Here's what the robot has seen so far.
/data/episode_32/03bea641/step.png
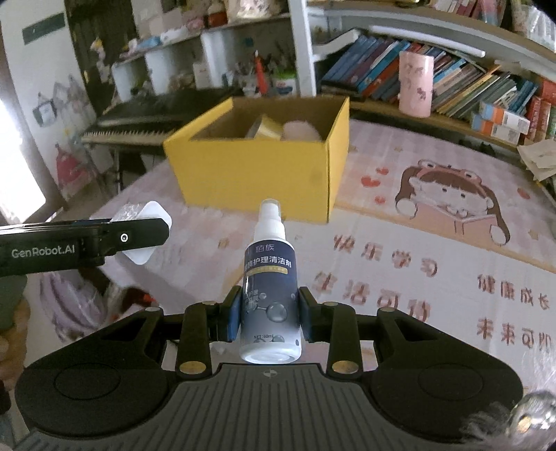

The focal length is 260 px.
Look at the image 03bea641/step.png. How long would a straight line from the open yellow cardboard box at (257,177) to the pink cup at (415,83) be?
46.8 centimeters

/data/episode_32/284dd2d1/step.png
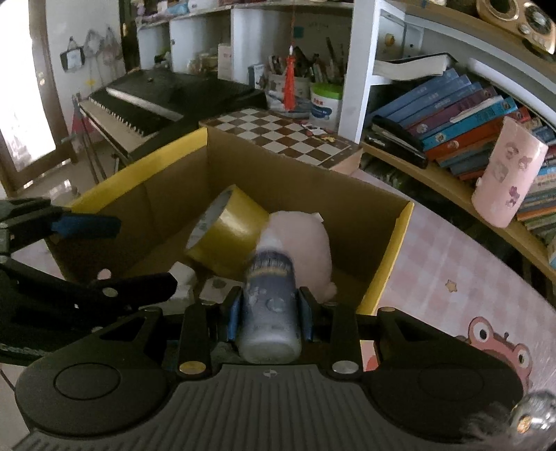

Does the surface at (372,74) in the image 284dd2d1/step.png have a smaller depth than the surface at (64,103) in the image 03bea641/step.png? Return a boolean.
true

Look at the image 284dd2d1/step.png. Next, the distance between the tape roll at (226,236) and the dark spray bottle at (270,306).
11.2 centimeters

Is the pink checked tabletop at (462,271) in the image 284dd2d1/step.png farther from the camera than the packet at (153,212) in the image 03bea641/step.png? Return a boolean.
true

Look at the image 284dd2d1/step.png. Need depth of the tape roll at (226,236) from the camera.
21.4 centimeters

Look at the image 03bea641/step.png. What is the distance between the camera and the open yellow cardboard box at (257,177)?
32.2 centimeters

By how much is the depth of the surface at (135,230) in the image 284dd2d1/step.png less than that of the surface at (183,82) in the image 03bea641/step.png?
75.1 centimeters

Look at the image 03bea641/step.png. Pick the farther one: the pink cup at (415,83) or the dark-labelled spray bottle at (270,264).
the pink cup

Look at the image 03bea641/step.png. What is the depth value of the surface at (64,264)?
9.3 centimeters

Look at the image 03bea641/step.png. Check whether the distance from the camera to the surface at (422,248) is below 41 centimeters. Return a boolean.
true

